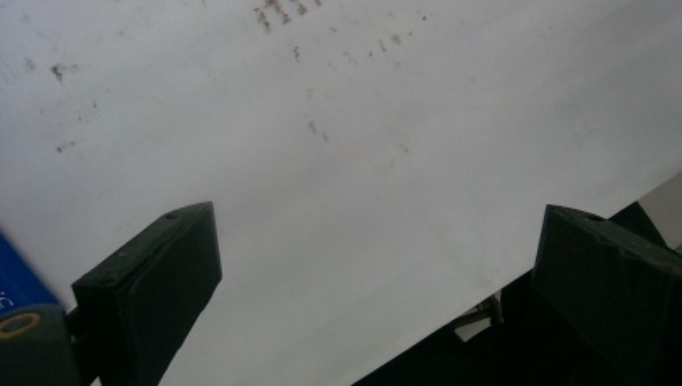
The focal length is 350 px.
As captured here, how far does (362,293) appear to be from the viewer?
0.763 ft

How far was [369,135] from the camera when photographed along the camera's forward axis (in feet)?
0.728

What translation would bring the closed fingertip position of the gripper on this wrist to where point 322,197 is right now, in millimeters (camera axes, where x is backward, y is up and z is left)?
(-108, 5, 21)

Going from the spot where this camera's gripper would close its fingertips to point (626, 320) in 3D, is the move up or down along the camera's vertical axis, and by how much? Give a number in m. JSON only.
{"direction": "down", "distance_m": 0.017}

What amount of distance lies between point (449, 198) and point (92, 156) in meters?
0.221

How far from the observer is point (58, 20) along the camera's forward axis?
190 mm

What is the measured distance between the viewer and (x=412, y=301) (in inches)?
9.40

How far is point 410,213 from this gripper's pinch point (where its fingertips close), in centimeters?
12.4

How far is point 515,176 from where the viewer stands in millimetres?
242

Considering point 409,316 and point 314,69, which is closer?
point 314,69

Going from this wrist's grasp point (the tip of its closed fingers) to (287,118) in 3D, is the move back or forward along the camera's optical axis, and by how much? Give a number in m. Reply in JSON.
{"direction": "forward", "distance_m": 0.100}

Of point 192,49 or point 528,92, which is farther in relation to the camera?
point 528,92

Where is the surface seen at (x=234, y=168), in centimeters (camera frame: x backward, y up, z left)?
(-21.2, 1.5, 6.5)

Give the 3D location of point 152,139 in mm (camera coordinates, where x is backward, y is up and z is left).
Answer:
(-203, 32, 111)

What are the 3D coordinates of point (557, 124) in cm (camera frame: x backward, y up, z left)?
(-24.2, 4.8, -15.1)

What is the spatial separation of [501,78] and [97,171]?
0.258 m

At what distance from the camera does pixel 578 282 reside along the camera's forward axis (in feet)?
0.253

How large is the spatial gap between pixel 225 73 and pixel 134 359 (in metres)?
0.178

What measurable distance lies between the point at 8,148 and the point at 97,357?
0.663 ft

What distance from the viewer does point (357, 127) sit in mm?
220

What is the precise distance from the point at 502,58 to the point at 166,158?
0.731 feet

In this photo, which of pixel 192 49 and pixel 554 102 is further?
pixel 554 102

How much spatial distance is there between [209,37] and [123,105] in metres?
0.063

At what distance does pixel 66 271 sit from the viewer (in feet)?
0.668

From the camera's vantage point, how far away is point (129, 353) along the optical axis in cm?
6.1
